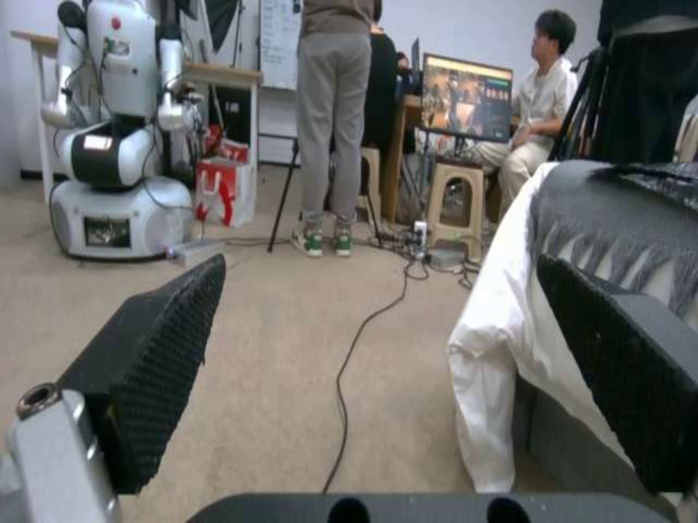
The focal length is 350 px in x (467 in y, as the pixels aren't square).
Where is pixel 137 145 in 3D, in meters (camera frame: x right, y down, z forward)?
(-0.861, -0.344, 1.412)

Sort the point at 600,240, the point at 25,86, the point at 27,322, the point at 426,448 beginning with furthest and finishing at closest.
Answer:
the point at 25,86 → the point at 27,322 → the point at 426,448 → the point at 600,240

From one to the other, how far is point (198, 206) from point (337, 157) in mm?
823

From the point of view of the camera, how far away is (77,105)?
4.510 feet

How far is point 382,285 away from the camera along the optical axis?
5.268 feet

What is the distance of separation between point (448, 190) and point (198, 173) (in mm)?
1423

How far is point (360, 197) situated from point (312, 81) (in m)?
0.87

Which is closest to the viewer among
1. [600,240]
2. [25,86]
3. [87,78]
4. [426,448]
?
[600,240]

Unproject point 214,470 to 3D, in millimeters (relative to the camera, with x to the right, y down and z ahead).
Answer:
(-278, 322, 716)

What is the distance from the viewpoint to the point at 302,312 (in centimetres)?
129.7

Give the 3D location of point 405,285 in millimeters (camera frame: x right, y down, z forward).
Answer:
(251, 88, 1655)

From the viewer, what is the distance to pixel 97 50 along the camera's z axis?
1353 millimetres

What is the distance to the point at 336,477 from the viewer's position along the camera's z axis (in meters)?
0.74

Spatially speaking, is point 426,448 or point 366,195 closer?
point 426,448

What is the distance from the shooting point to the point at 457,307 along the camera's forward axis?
59.61 inches

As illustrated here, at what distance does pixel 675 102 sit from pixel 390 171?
1.57 metres

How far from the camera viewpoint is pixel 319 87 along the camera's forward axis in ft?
5.33

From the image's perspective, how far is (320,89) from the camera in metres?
1.63

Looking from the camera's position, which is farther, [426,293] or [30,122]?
[30,122]

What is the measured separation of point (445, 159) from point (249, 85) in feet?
3.88

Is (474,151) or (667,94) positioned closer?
(667,94)

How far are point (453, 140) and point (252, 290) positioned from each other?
4.657ft

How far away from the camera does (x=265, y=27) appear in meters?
3.19
